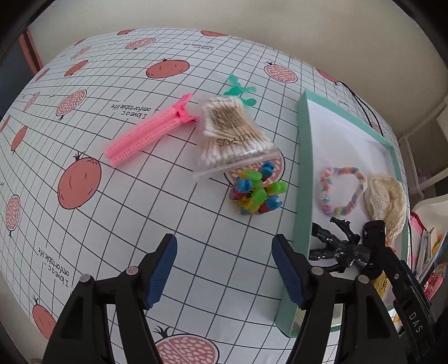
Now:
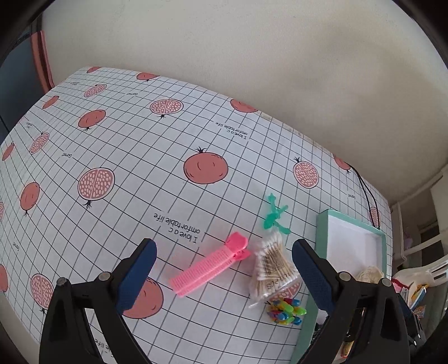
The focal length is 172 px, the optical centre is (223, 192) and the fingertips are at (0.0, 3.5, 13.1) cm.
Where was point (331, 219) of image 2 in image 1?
[313, 107]
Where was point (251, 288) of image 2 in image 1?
[198, 152]
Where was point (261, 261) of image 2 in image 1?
[208, 114]
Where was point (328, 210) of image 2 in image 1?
[306, 94]
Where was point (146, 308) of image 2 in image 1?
[82, 193]
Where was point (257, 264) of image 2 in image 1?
[204, 119]
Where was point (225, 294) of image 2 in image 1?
[169, 168]
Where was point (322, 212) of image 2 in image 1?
[300, 99]
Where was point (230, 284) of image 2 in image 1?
[176, 156]
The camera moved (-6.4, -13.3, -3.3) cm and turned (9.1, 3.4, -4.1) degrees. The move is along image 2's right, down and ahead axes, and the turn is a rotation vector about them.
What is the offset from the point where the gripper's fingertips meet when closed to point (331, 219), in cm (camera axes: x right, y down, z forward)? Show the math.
Same point in image 1: (313, 107)
Lens distortion: too large to triangulate
Estimated depth ~ 27.1 cm
Right of the camera ~ 20.1 cm
Down from the camera ~ 5.0 cm
Offset = (right, down, depth) - fingertips = (20.1, 5.0, 27.1) - (0.0, 3.5, 13.1) = (20.1, 1.5, 14.0) cm
Would the fingertips close on that exact spot? no
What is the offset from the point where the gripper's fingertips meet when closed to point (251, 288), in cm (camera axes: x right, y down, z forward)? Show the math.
Same point in image 1: (198, 152)
Lens distortion: too large to triangulate
Estimated depth ~ 18.4 cm
Right of the camera ~ 3.4 cm
Down from the camera ~ 11.7 cm
Offset = (right, down, depth) - fingertips = (3.4, 11.7, 18.4) - (0.0, 3.5, 13.1) = (3.4, 8.2, 5.3) cm
Would the fingertips close on that exact spot? no
